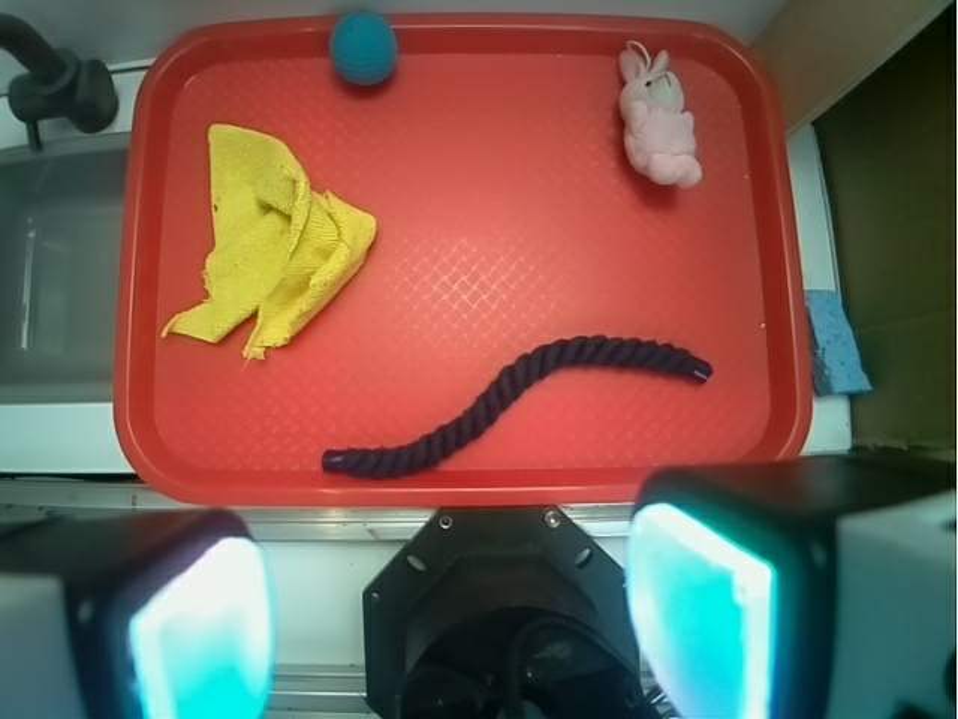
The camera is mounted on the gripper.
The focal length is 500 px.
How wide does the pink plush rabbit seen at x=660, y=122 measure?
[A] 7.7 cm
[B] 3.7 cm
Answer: B
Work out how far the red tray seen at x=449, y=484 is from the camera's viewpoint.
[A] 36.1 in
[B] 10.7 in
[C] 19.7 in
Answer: B
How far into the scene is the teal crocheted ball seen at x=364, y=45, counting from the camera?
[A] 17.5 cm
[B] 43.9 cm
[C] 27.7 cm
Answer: C
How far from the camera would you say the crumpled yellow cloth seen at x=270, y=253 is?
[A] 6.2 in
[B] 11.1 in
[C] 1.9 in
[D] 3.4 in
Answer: B
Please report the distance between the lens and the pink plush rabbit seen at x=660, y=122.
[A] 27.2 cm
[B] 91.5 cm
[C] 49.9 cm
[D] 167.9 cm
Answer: A
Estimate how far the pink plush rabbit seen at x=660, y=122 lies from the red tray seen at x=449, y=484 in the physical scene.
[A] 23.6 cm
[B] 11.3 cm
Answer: A
